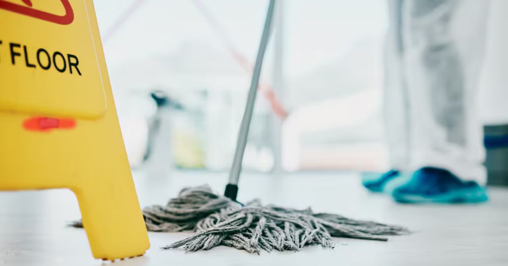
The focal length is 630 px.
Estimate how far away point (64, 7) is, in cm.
98.1
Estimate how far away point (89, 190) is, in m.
0.967
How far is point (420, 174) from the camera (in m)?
1.753
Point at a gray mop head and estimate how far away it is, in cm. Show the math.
Location: (253, 223)
Edges: (75, 223), (408, 231)
Size in the image = √((408 - 75)² + (231 - 223)²) = 333 px
True size ≈ 62.4 cm
Distance = focal length × true size / size in the image = 630 × 62.4 / 333 = 118.1 cm
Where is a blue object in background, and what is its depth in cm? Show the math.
Location: (438, 189)
Edges: (394, 189), (485, 190)
Size in the image = √((485 - 394)² + (190 - 189)²) = 91 px
True size ≈ 25.1 cm
Distance = focal length × true size / size in the image = 630 × 25.1 / 91 = 173.8 cm
